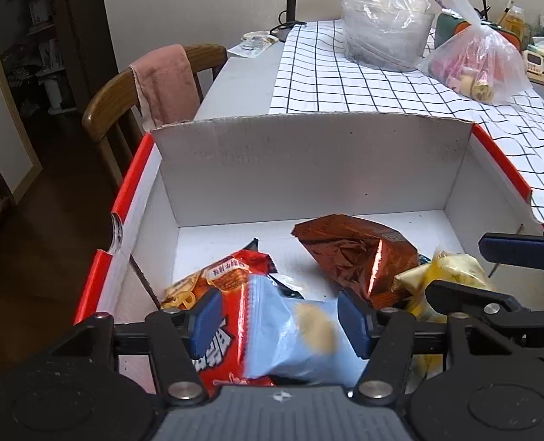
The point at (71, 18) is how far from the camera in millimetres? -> 1728
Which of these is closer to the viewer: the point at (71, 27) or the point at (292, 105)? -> point at (292, 105)
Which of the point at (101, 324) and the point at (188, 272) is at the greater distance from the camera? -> point at (188, 272)
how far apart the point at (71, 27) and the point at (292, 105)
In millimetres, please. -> 2374
